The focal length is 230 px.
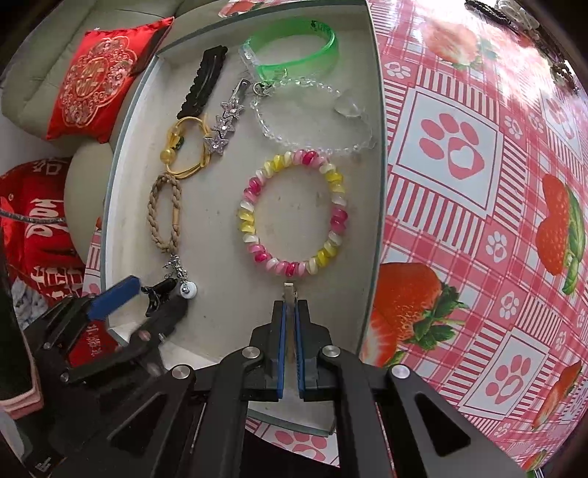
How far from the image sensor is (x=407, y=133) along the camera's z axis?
0.364ft

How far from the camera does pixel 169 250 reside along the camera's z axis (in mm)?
155

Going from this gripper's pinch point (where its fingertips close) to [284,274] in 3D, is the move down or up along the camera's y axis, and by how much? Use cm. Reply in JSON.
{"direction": "up", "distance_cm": 2.3}

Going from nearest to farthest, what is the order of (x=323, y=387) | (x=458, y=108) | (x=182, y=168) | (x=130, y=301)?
(x=323, y=387) → (x=458, y=108) → (x=182, y=168) → (x=130, y=301)

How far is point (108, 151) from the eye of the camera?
39.7 centimetres

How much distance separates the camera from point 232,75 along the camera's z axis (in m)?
0.14

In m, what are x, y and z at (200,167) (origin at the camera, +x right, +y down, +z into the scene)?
(-0.064, -0.060, 0.148)

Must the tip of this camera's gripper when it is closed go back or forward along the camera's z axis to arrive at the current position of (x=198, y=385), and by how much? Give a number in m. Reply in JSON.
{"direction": "back", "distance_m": 0.070}

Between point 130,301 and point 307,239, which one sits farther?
point 130,301

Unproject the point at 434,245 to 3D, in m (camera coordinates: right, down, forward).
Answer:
(0.083, -0.003, 0.109)

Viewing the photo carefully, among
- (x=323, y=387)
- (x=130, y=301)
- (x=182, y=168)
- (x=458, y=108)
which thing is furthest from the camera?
(x=130, y=301)

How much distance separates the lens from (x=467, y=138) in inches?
3.82

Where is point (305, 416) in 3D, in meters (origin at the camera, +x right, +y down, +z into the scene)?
(0.010, 0.099, 0.109)

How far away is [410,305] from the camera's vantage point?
11.4 cm

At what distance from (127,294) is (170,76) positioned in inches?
8.76

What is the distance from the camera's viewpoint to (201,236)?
149 mm

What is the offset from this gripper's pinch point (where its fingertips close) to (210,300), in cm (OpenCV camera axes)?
(-5.5, -0.2, 2.0)

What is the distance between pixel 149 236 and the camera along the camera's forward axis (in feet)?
0.55

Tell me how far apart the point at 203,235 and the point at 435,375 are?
184 mm

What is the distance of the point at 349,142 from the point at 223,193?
0.09m

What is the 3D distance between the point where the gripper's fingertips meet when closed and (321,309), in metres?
0.02

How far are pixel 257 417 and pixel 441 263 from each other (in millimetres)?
140

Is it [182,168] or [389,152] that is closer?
[389,152]

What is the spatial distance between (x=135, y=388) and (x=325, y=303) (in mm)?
113

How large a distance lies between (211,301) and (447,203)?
0.539ft

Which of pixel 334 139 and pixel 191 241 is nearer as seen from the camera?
pixel 334 139

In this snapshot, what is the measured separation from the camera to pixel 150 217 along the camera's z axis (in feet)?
0.53
